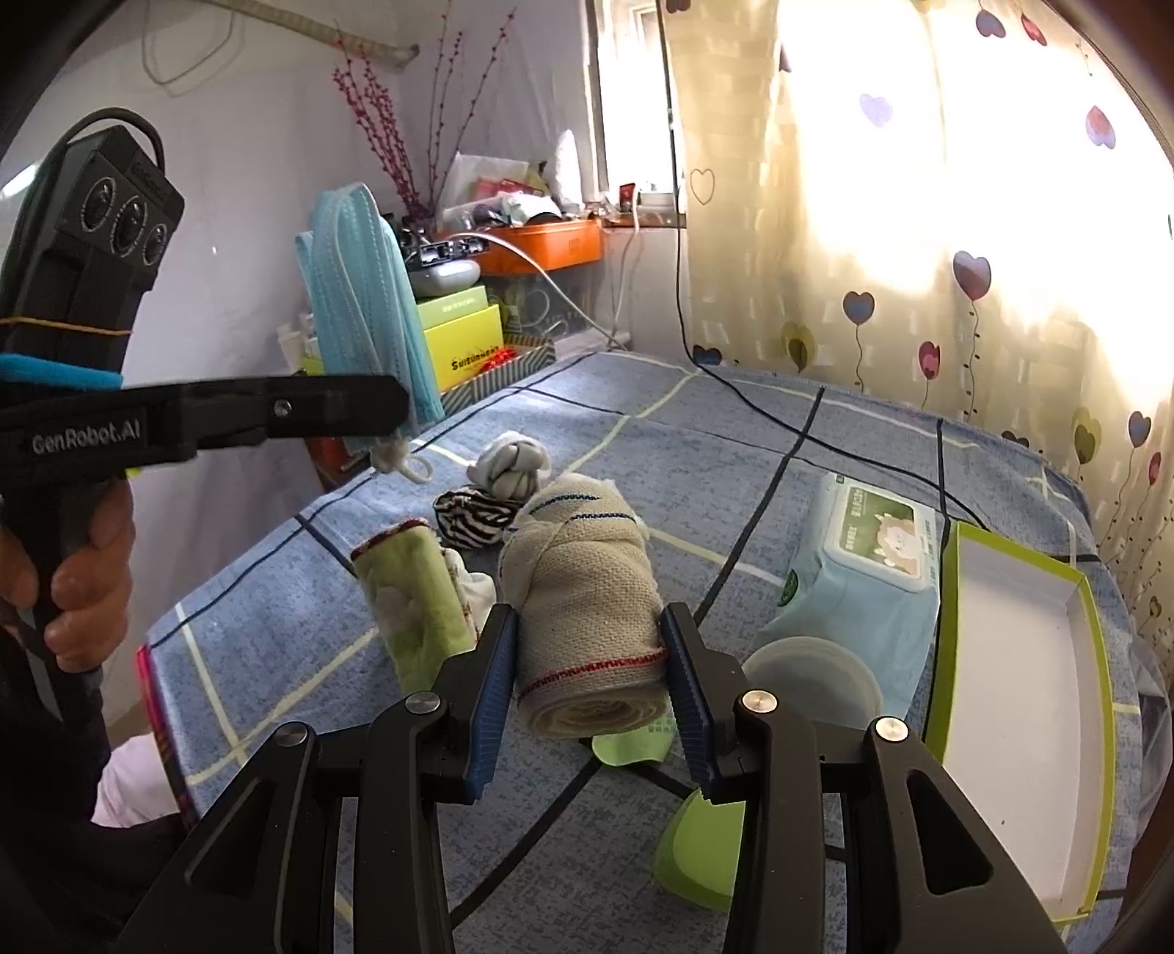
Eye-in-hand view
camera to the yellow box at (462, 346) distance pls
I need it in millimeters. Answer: 608 millimeters.
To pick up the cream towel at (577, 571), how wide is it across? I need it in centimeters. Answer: 3.7 centimeters.
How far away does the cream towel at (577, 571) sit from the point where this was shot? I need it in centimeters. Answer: 11.6 centimeters.
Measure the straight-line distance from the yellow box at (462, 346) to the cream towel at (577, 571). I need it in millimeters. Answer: 574 millimeters.
